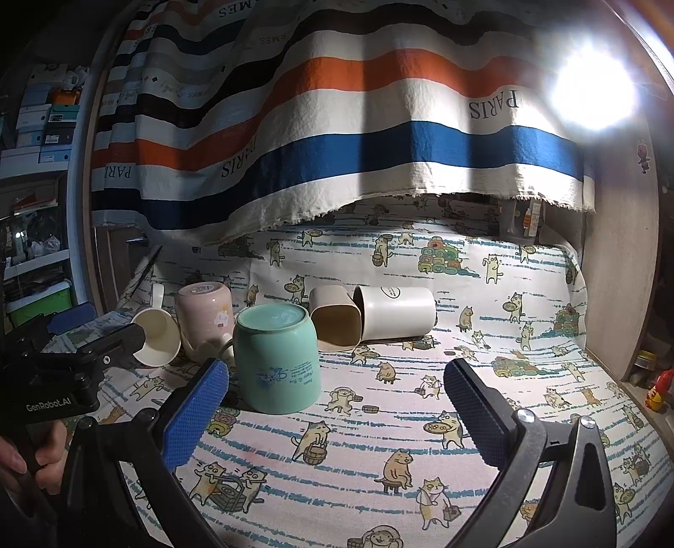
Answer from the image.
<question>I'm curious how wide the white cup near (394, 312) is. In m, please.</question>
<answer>Looks like 0.073 m.</answer>
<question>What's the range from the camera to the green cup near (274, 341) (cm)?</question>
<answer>Estimated at 20.9 cm.</answer>
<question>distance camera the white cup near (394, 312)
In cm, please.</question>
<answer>It's 34.1 cm away.</answer>
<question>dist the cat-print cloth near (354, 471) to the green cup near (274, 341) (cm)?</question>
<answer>About 12.5 cm, straight-line.</answer>
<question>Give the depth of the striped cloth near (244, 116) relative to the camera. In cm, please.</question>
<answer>39.3 cm, roughly.</answer>
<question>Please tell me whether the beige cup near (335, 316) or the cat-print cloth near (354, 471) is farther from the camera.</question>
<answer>the beige cup</answer>
